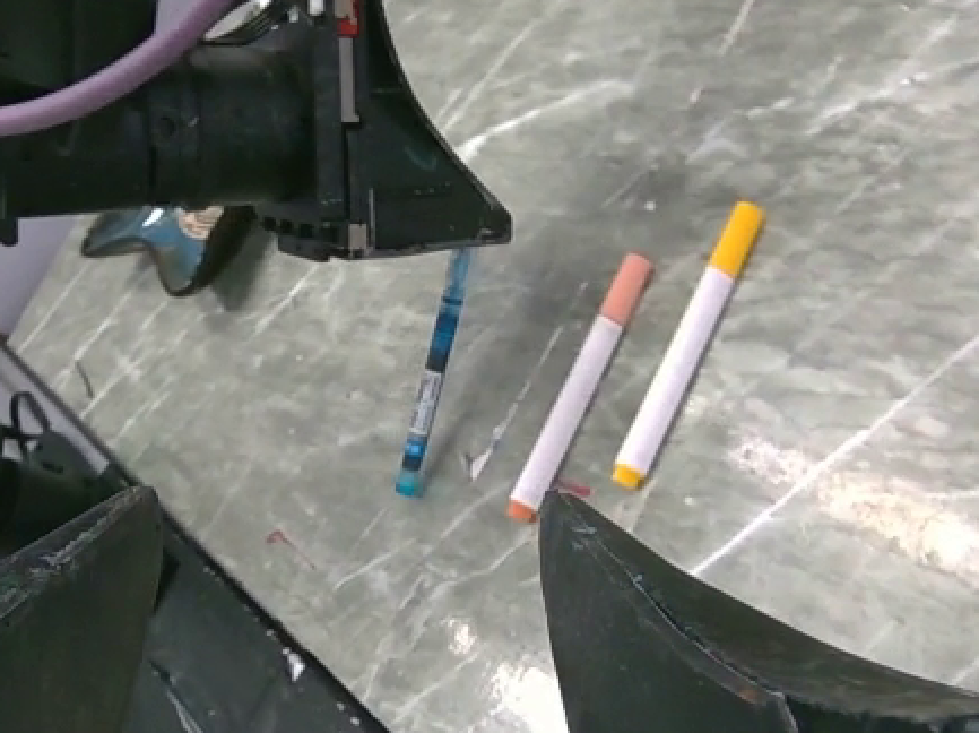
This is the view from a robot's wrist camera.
Along the gripper's pointing direction, the white orange-capped pen @ (593, 358) lies ahead of the fingertips by 0.18 metres.
The sideways correction needed to align the end effector with the blue pen @ (453, 297) is 0.04 metres right.
The remaining forward travel before the fingers are even with the blue pen @ (453, 297) is 0.21 metres.
Relative to the jaws, the side-to-side position of the white orange-capped pen @ (593, 358) is 0.10 metres right.
